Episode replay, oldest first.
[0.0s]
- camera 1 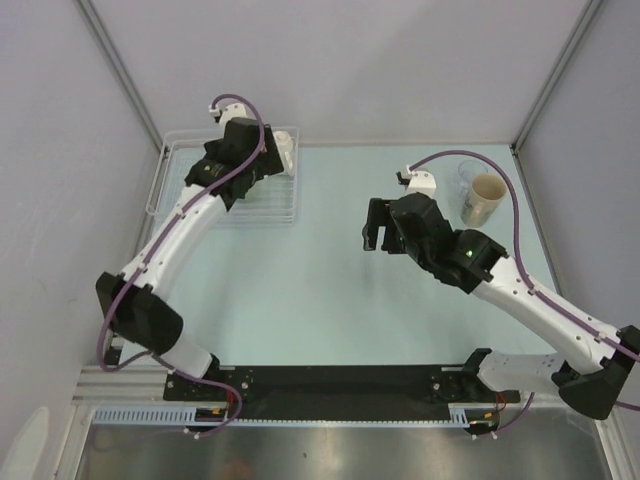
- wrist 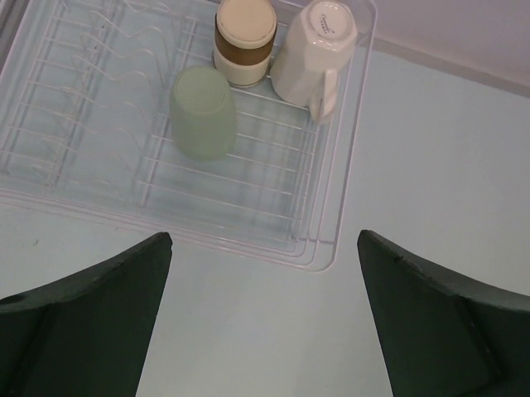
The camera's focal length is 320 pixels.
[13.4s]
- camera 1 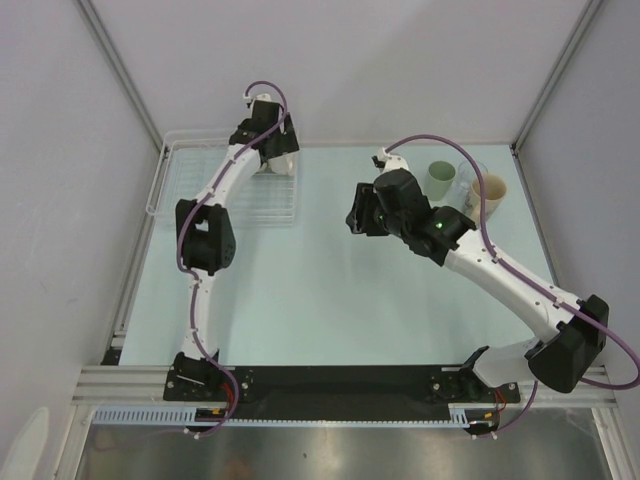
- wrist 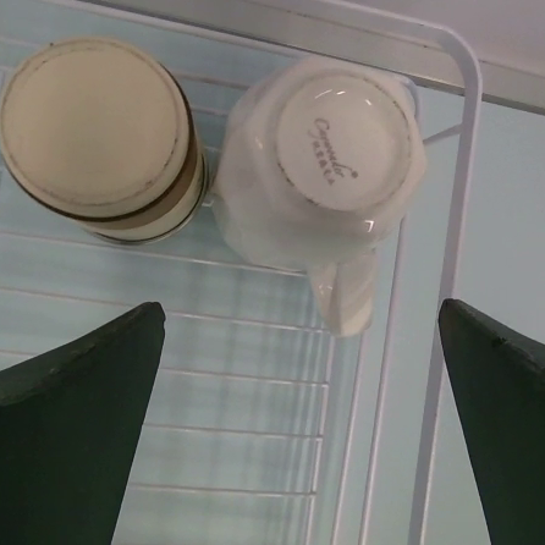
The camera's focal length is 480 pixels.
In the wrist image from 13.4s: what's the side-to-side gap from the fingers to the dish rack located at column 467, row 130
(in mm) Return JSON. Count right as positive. {"right_mm": 102}
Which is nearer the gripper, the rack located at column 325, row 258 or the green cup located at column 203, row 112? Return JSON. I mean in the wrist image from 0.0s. {"estimate": "green cup"}
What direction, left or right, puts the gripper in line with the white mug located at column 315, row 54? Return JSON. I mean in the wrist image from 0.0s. {"estimate": "right"}
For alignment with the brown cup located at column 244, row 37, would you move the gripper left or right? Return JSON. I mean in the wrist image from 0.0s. {"estimate": "left"}
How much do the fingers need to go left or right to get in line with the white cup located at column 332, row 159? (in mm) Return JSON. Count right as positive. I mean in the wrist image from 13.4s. {"right_mm": 10}
